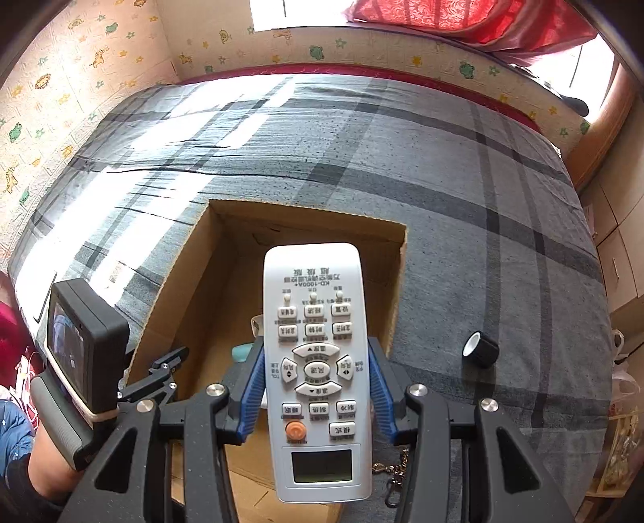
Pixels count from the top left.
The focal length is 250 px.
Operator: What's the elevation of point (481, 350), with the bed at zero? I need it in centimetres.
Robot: 3.0 centimetres.
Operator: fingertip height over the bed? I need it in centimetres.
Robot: 15.4 centimetres.
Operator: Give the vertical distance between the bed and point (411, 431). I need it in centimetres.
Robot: 20.5 centimetres.
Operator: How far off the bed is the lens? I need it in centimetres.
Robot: 28.6 centimetres.
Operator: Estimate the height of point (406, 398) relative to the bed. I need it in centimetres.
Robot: 19.7 centimetres.
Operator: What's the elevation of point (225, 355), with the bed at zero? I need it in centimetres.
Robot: 0.0 centimetres.
